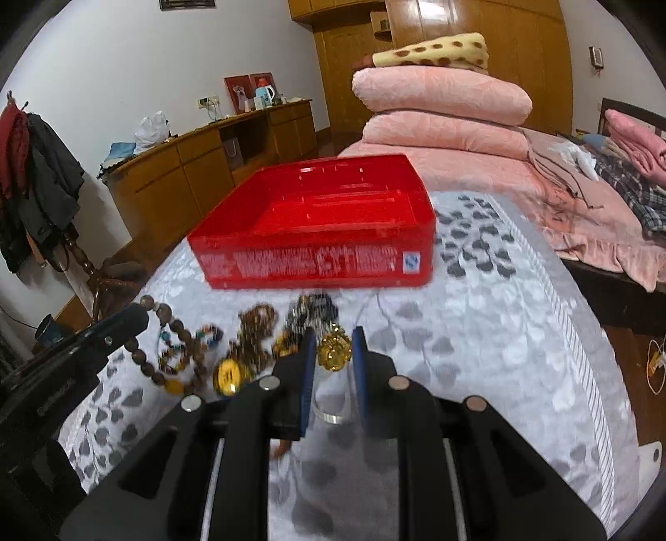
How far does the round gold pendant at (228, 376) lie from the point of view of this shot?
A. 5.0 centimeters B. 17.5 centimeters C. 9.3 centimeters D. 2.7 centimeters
B
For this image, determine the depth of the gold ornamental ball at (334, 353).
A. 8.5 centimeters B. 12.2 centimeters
B
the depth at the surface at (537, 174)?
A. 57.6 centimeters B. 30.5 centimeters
A
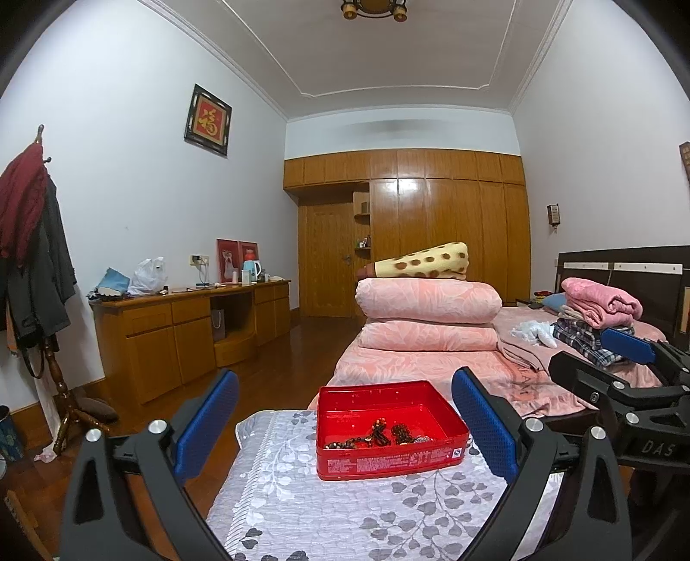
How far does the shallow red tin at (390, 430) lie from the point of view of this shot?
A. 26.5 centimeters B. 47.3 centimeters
B
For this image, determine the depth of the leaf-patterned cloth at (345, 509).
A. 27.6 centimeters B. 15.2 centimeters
A
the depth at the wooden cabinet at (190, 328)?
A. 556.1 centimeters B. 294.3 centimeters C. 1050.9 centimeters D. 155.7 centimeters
D
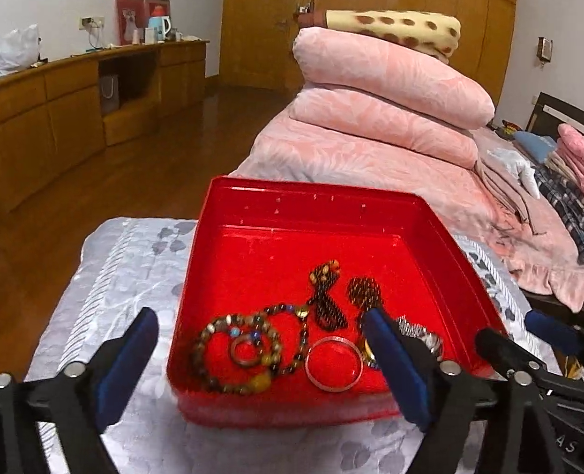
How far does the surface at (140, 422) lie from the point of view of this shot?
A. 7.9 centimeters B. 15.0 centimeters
B
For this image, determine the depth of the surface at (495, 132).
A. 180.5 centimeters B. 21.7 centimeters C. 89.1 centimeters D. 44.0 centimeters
A
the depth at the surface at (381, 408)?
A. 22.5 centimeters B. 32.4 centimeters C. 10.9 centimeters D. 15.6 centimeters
D
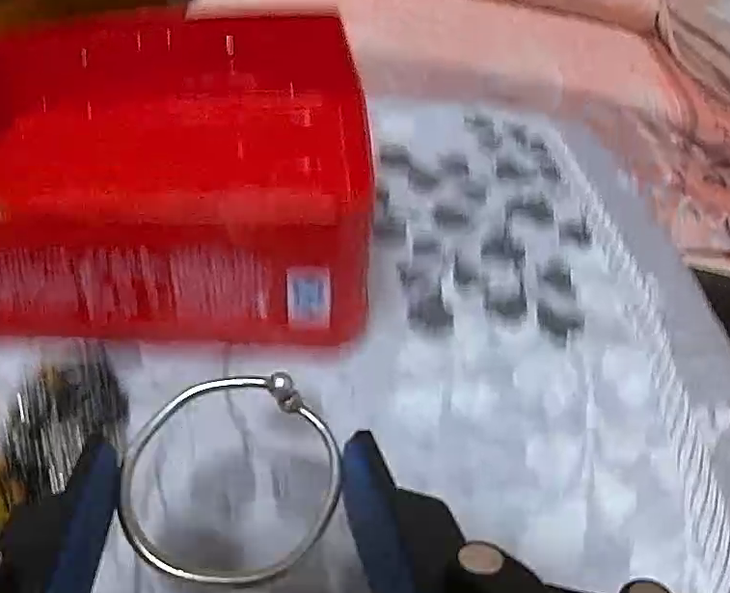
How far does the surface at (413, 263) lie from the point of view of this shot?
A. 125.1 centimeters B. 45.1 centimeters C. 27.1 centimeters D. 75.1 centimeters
C
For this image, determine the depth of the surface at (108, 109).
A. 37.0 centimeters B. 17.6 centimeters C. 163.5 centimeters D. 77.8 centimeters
A
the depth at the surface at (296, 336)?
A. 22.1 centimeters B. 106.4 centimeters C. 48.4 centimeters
A
